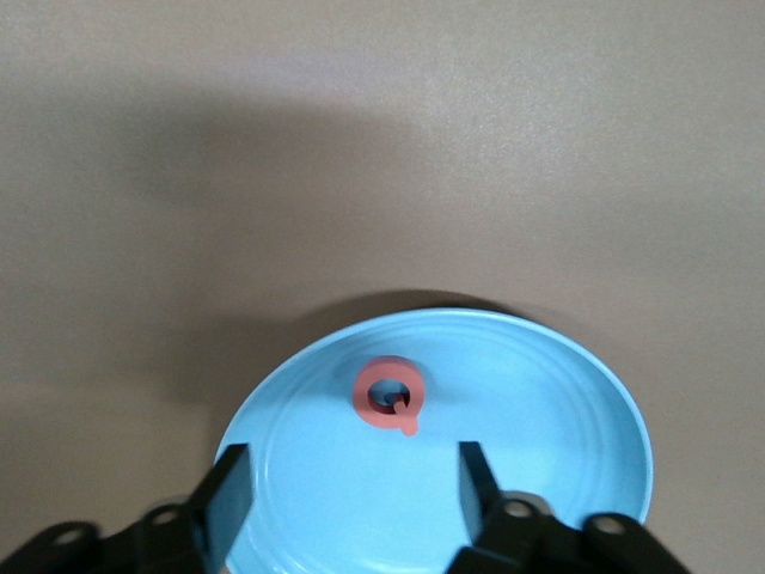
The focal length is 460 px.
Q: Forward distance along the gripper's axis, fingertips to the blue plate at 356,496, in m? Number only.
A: 0.052
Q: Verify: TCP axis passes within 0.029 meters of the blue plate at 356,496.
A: No.
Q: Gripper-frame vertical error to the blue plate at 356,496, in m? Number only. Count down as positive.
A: 0.046
